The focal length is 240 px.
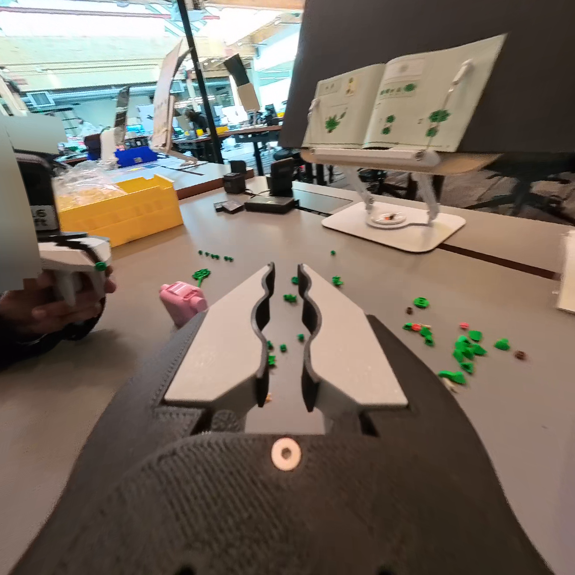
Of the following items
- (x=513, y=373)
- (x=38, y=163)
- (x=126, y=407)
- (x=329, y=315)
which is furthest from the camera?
(x=38, y=163)

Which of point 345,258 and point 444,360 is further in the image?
point 345,258

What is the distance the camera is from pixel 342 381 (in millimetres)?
69

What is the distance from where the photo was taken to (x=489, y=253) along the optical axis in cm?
35.0

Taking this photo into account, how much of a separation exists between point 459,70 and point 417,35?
81mm

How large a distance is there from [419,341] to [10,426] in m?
0.404

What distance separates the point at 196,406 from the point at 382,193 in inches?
103.84

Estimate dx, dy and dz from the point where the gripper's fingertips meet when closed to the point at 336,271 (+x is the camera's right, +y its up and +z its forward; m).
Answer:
(0.074, 0.010, 0.212)

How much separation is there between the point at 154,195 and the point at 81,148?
4687mm

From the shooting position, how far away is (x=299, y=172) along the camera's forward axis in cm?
307.6

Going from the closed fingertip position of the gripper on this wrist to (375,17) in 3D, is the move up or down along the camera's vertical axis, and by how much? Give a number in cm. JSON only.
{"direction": "up", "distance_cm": 35.5}

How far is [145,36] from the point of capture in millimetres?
4781

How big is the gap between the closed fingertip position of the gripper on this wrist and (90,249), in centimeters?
18.9

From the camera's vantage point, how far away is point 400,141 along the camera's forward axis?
0.308 m

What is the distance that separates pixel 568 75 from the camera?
204mm

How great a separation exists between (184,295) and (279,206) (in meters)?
0.380

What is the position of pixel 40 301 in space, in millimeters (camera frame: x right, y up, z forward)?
(-270, -15, 264)

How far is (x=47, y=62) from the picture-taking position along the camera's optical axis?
14.534 feet

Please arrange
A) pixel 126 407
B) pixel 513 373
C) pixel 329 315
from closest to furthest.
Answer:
1. pixel 126 407
2. pixel 329 315
3. pixel 513 373

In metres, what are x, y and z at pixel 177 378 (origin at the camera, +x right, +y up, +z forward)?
(-0.032, -0.026, 0.069)

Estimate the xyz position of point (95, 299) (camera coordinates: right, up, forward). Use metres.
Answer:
(-0.225, -0.014, 0.283)

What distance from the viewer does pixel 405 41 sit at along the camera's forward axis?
301 mm

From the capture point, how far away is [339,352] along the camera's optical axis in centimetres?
7.8

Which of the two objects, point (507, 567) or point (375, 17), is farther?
point (375, 17)

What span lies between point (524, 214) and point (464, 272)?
87.62 inches

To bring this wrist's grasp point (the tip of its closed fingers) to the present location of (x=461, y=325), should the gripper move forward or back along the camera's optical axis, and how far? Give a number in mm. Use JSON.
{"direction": "forward", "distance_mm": 95}

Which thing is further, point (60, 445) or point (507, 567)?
point (60, 445)
